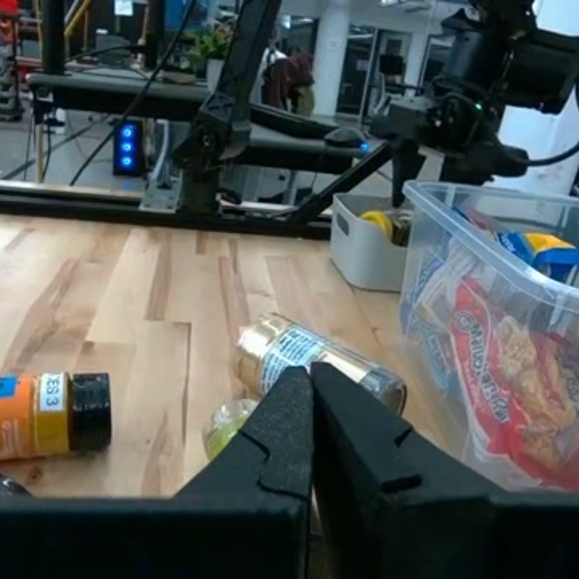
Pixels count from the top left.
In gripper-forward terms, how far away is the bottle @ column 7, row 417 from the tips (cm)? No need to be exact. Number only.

14

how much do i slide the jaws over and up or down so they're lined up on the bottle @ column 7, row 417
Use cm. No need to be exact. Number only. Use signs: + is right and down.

(-15, 10)

